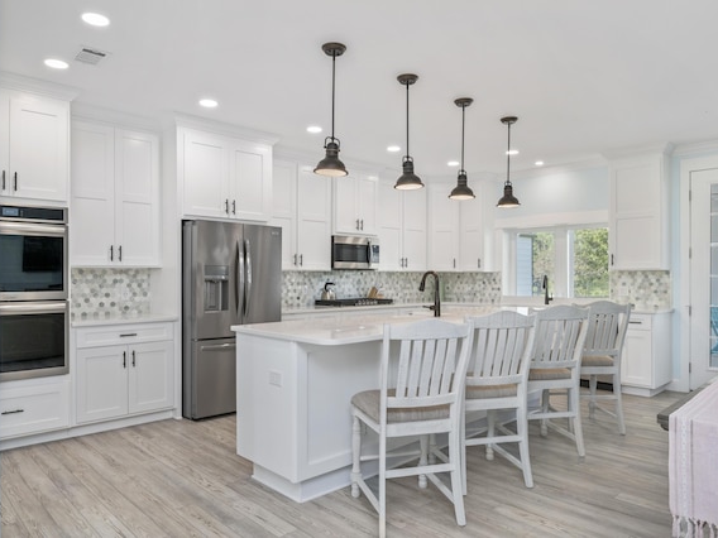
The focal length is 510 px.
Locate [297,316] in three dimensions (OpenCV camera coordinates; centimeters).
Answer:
(-65, 50, 542)

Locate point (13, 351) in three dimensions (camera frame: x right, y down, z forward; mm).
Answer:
(-2410, 578, 3589)

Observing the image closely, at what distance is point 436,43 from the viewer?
118 inches

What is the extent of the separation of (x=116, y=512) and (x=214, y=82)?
279 centimetres

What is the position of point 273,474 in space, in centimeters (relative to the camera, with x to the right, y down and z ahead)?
(-49, 118, 295)

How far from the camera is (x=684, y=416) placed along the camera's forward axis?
159 centimetres

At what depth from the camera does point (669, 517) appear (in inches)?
101

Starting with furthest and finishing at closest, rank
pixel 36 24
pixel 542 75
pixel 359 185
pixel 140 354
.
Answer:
pixel 359 185 > pixel 140 354 > pixel 542 75 > pixel 36 24

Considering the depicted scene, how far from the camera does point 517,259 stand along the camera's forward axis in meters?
6.90

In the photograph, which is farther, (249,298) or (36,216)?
(249,298)

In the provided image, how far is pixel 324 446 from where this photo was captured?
285 cm

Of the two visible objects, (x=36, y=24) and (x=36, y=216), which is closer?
(x=36, y=24)

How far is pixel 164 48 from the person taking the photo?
3115 millimetres

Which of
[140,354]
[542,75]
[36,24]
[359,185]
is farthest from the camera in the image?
[359,185]

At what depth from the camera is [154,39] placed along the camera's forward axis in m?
3.00

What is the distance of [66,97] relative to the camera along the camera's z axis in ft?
12.7

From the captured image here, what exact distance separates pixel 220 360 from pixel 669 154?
5.00m

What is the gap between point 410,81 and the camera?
352 cm

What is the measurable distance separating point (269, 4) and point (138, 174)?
249 cm

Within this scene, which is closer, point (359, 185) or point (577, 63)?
point (577, 63)

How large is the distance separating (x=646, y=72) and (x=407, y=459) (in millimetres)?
3004

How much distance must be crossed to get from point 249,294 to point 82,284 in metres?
1.41

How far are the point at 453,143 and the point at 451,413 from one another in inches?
135
